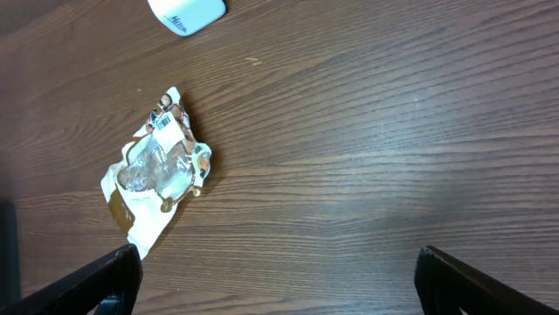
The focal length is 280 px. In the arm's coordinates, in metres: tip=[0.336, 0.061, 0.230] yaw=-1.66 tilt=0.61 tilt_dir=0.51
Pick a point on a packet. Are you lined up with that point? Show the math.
Packet: at (162, 170)
Spot straight below the gripper: (357, 201)
Offset right in the image ≈ -0.263 m
Offset up in the image ≈ 0.036 m
Image right, in the arm's axes = (cos(yaw), sin(yaw)) = (cos(-1.66), sin(-1.66)) = (-0.089, -0.996)
Image up, in the arm's axes = (-sin(yaw), cos(yaw)) = (0.996, -0.089)
Move = offset right × image right + offset up × image up = -0.263 × (-0.089, -0.996) + 0.036 × (0.996, -0.089) = (0.059, 0.259) m
Goal = tip + move = (0.336, 0.061) + (0.059, 0.259) = (0.395, 0.320) m
Distance to move = √(0.059² + 0.259²) = 0.266 m
Lined up (within 0.02 m)? 0.266 ≥ 0.02, so no
